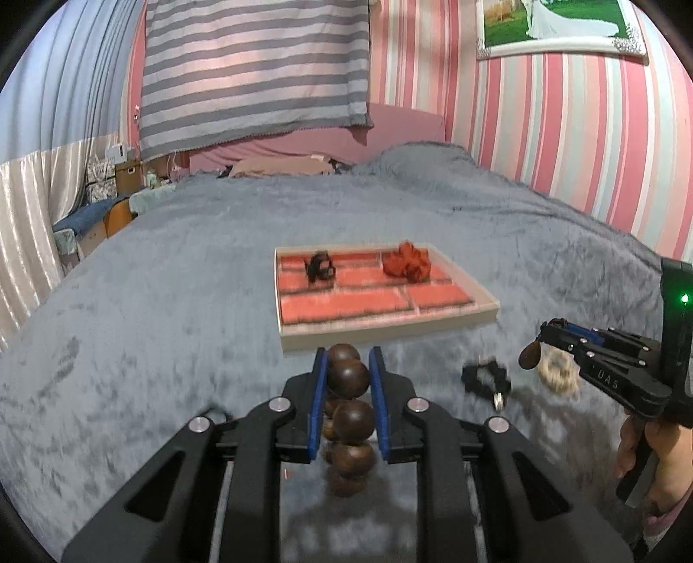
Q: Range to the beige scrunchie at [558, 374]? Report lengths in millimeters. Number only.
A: 256
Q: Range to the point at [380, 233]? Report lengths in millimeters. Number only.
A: 699
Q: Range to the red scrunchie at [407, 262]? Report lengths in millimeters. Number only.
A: 473
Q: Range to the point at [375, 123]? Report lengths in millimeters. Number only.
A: 1742
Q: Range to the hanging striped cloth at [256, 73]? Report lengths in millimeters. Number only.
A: 1341
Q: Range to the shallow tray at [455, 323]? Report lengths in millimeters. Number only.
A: 358
